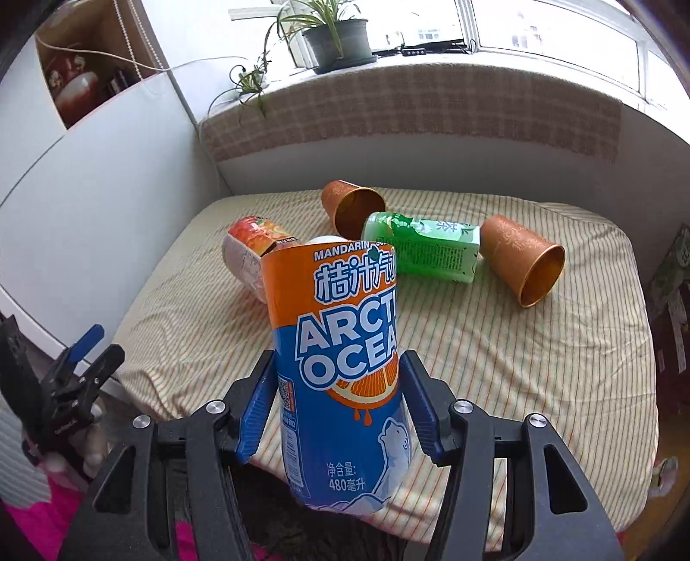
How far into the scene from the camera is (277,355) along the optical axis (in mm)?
97

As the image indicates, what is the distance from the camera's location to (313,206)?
0.417 m

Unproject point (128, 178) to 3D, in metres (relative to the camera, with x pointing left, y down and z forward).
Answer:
(0.470, -0.240, 0.414)

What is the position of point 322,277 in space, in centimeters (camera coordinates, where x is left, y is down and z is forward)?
(0.6, -0.3, 8.6)

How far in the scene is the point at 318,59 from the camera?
411 mm

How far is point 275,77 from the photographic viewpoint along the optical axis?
26.00 inches

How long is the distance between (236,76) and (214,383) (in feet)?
2.610

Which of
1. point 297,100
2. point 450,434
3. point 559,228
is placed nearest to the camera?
point 450,434

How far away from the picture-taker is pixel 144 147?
16.74 inches

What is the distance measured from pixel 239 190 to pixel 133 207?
0.302 m

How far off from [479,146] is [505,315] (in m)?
0.297

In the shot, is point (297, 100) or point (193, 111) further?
point (193, 111)

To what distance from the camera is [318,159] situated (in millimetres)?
500

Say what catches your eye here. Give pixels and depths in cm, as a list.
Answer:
- green cup (423, 248): 23.1 cm
- blue-and-orange Arctic Ocean cup (341, 367): 8.5 cm
- striped table (539, 389): 16.6 cm

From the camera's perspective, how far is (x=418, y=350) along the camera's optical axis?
228 mm

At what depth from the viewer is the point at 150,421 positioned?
6.1cm

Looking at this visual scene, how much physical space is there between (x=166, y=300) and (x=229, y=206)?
248 millimetres

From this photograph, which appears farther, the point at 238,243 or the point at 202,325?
the point at 202,325
